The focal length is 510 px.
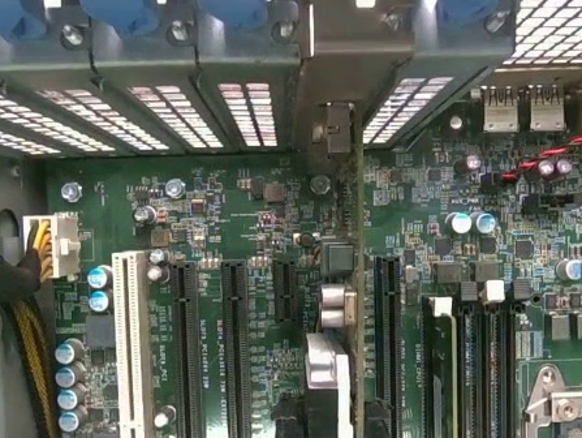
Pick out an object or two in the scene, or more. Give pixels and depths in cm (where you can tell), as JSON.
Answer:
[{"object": "gpu", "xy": [327, 433]}, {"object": "green motherboard", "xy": [237, 211], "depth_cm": 20.9}]

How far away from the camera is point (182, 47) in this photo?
0.10 meters

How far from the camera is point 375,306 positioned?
0.20 metres

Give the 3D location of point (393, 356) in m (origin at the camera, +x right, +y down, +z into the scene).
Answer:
(0.042, 0.056, 0.204)

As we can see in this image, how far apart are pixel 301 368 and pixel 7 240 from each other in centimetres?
12.3

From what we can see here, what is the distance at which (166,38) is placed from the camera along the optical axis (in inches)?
4.00

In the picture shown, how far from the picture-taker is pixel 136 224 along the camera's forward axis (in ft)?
0.69

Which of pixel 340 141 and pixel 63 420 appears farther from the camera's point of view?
pixel 63 420

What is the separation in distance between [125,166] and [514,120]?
15.4 centimetres

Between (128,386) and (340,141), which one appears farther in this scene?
(128,386)

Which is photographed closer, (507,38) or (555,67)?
(507,38)

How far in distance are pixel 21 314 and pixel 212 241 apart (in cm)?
7.5

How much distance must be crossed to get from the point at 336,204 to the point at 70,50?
0.13 meters

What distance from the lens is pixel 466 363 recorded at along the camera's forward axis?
8.05 inches

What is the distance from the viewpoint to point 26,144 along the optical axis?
175 mm

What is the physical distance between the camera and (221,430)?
206mm

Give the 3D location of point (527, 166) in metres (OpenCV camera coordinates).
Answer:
(0.087, -0.019, 0.188)

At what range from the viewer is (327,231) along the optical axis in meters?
0.21
